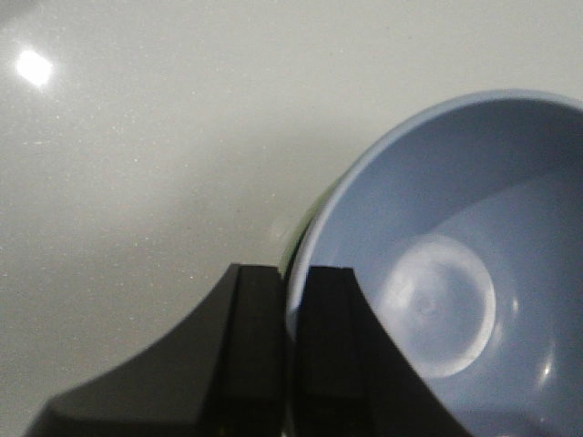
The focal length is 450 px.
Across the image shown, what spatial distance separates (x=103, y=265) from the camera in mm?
191

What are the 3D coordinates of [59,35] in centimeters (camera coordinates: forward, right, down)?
(20.1, -10.4, -7.3)

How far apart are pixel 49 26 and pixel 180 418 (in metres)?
0.199

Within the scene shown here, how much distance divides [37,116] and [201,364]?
0.544 feet

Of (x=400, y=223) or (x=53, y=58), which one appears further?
(x=53, y=58)

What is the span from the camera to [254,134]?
0.671 feet

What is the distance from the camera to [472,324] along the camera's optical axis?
0.563 feet

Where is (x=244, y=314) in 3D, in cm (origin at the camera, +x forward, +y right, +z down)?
(9.5, -1.0, 2.5)

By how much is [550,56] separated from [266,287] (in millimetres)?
208

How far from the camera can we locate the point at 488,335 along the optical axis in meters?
0.172

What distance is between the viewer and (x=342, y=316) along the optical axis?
94 millimetres

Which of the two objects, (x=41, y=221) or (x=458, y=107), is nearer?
(x=458, y=107)

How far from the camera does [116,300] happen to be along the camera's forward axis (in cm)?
19.0

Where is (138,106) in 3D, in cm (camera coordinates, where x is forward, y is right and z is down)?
(20.1, -6.9, -4.1)

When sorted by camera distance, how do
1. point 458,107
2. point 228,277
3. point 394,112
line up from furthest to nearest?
1. point 394,112
2. point 458,107
3. point 228,277

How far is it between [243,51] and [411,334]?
0.472 ft

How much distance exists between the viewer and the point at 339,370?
0.256 ft

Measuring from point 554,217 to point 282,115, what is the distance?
11.8 centimetres

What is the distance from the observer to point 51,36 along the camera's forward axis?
0.200 m

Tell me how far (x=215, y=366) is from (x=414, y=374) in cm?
3.4

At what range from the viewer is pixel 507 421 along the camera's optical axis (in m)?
0.160

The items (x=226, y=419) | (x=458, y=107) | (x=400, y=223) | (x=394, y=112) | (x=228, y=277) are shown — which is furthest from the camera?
(x=394, y=112)

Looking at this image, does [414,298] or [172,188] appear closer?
[414,298]
